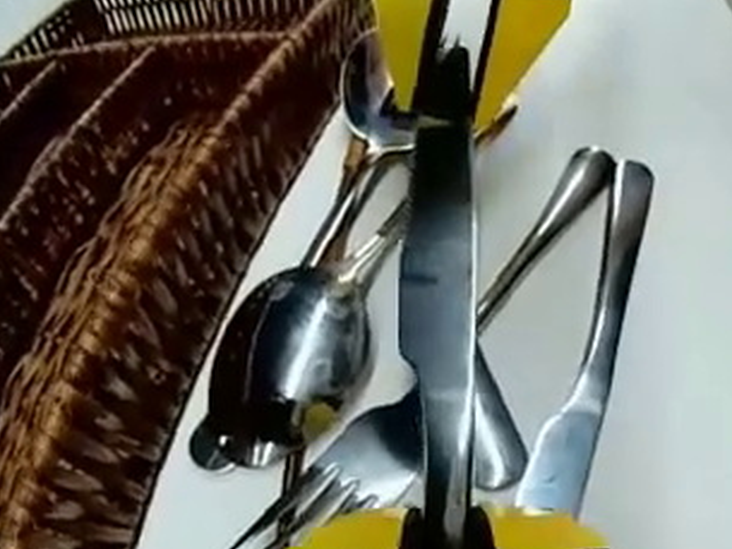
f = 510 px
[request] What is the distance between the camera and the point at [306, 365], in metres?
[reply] Depth: 0.151 m.
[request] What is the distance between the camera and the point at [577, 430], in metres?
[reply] Depth: 0.139 m.
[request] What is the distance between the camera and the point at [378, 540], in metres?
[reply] Depth: 0.089 m.
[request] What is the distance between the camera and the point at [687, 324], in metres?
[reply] Depth: 0.152 m.
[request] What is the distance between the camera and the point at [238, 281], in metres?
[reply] Depth: 0.184 m.
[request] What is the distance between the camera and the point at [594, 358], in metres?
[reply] Depth: 0.151 m.
